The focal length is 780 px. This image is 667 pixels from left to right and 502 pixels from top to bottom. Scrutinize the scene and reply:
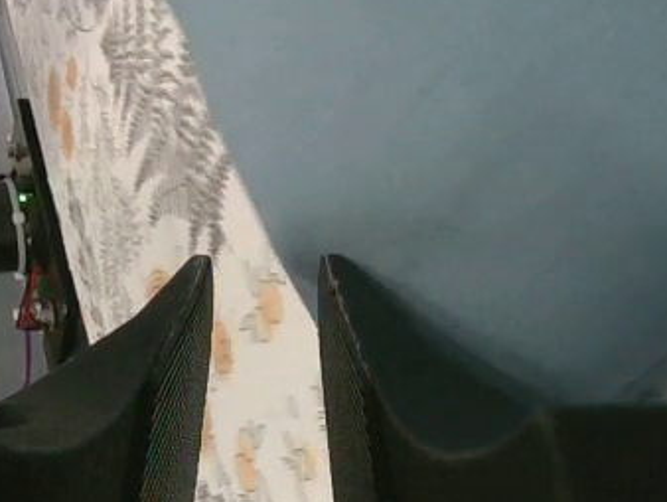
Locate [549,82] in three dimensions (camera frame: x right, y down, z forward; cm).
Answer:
(3.0, -2.4, 10.8)

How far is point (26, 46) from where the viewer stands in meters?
0.519

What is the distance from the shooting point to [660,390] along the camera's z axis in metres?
0.109

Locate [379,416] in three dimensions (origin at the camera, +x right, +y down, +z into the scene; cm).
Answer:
(0.4, 1.6, 7.7)

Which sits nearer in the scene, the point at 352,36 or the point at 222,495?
the point at 352,36

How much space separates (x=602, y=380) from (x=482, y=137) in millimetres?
39

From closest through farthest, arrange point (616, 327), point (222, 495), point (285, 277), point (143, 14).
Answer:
point (616, 327) < point (285, 277) < point (222, 495) < point (143, 14)

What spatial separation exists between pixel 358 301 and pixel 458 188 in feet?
0.084

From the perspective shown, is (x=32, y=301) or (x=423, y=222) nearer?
(x=423, y=222)

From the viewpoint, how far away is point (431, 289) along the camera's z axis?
5.27 inches

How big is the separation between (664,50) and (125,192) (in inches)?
10.63

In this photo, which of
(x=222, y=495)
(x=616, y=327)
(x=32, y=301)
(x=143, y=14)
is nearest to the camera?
(x=616, y=327)

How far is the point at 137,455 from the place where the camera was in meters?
0.071

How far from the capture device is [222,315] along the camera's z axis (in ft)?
0.812

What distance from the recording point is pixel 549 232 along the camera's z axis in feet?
0.366

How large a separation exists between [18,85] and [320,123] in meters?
0.471

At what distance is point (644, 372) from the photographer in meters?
0.105

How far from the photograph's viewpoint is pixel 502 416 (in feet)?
0.254

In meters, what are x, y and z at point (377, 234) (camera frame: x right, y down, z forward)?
(0.008, -0.003, 0.146)

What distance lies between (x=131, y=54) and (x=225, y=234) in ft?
0.373

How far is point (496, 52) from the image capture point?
11.7cm

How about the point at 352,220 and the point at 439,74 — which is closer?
the point at 439,74
